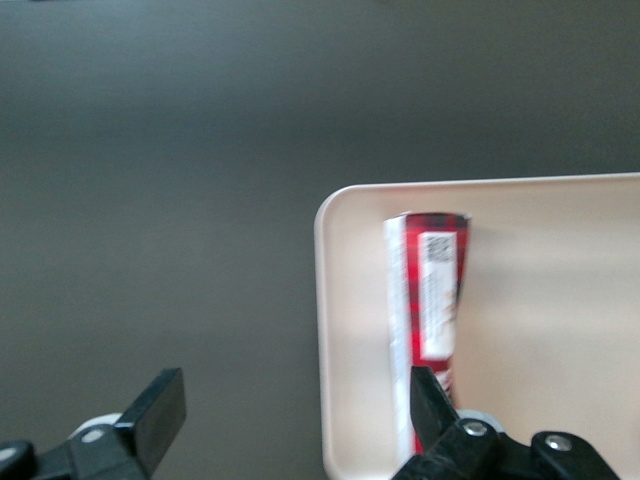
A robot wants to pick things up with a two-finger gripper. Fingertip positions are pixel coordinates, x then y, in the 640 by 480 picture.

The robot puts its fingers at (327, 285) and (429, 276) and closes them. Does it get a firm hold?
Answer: No

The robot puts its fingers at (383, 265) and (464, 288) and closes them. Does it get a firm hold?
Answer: Yes

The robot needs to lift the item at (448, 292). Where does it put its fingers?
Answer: [[381, 295], [470, 298]]

